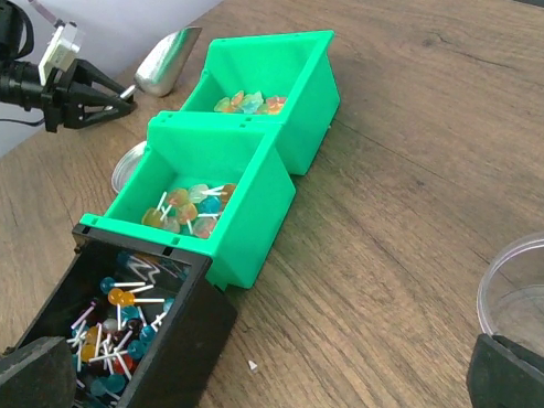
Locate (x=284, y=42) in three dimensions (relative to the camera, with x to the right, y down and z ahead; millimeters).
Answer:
(12, -156, 416)

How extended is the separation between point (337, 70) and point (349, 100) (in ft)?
0.19

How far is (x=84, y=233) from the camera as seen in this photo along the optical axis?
0.34 m

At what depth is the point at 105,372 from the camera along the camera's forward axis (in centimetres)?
34.2

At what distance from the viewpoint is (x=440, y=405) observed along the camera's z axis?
255 millimetres

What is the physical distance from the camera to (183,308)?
0.871 ft

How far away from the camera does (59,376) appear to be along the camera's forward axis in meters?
0.09

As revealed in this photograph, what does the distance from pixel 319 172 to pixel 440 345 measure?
18.6 cm

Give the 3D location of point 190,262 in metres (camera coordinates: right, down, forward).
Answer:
(-0.054, 0.039, 0.283)

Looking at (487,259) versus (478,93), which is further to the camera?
(478,93)

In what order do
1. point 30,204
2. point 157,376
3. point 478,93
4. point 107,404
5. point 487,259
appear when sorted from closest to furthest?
1. point 157,376
2. point 487,259
3. point 107,404
4. point 478,93
5. point 30,204

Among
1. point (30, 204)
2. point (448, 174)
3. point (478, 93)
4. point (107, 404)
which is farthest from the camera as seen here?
point (30, 204)

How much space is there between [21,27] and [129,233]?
412mm

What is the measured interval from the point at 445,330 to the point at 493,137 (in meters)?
0.17

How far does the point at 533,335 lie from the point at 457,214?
0.328ft

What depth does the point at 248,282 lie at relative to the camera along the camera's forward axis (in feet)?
1.13

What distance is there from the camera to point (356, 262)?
1.091 feet

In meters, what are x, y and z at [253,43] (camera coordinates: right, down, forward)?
(-0.019, -0.162, 0.436)

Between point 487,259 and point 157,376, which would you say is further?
point 487,259

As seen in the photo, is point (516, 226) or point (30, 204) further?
point (30, 204)

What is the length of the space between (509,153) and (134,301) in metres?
0.34

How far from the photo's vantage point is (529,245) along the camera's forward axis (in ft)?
0.79

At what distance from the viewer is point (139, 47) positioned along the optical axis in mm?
734
